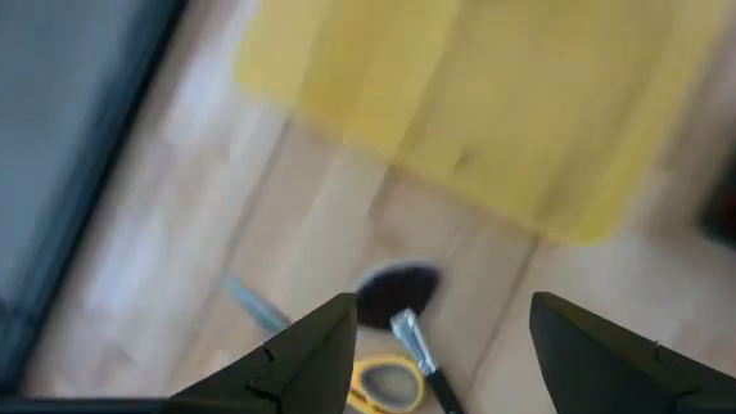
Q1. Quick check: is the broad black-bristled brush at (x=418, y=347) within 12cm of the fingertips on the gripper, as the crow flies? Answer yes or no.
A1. no

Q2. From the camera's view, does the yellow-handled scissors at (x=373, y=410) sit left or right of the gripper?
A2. left

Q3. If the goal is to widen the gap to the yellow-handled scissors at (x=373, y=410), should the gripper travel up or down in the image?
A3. up

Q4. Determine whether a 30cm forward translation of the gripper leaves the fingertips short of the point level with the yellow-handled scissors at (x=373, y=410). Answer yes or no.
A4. no

